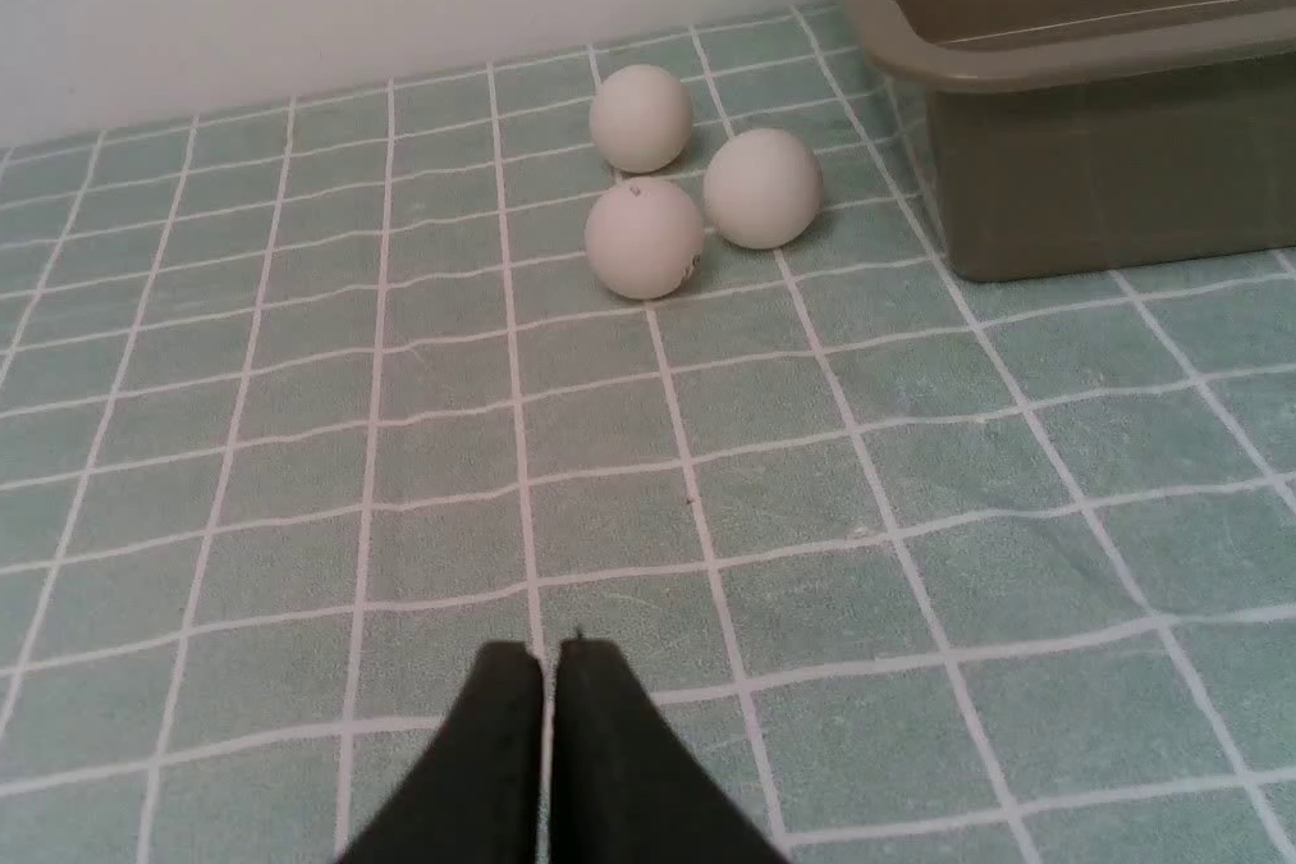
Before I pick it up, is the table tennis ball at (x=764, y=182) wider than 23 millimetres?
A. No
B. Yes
B

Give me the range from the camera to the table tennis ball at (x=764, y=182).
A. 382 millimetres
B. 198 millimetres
A

